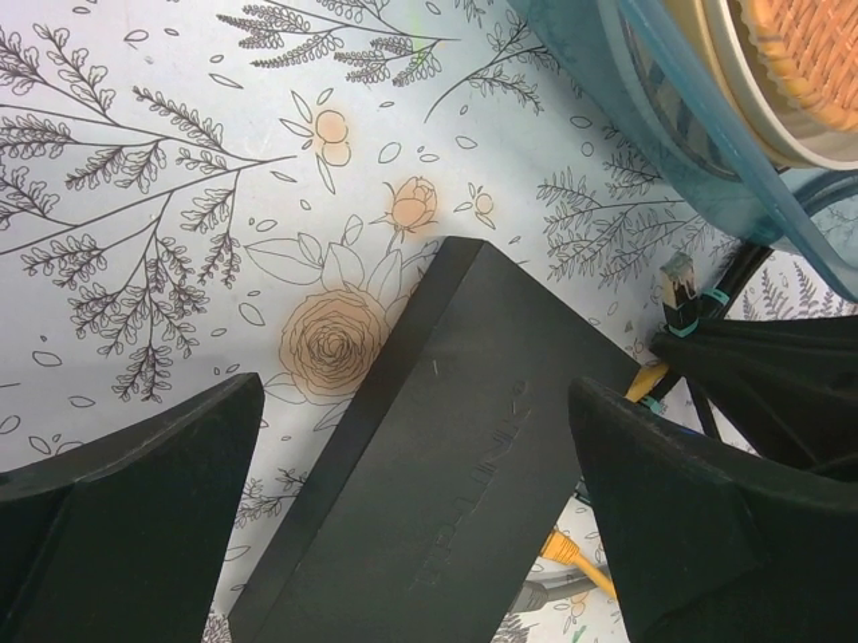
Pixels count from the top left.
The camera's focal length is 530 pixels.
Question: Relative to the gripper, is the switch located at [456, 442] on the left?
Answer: No

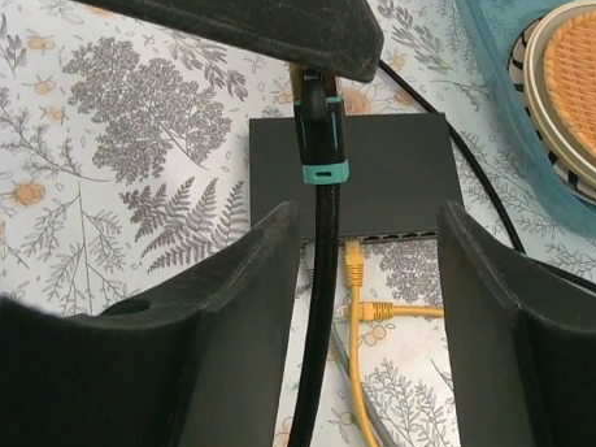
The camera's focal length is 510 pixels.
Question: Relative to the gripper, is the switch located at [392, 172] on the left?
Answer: No

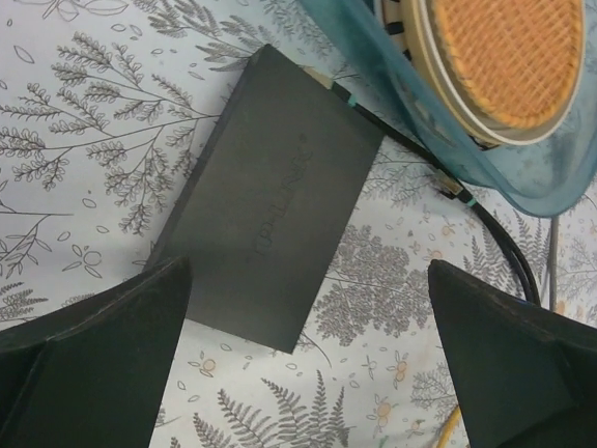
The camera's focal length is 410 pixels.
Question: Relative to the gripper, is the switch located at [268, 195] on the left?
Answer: Yes

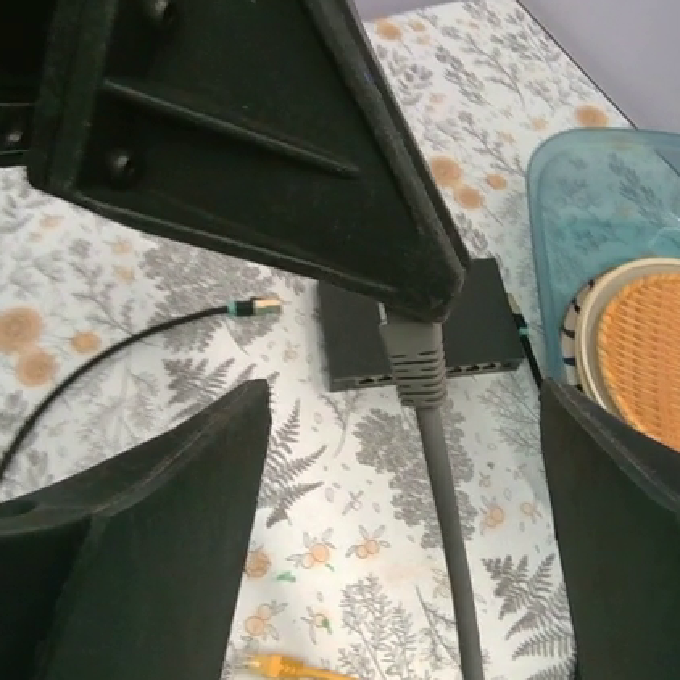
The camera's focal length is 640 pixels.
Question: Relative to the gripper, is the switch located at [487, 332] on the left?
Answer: No

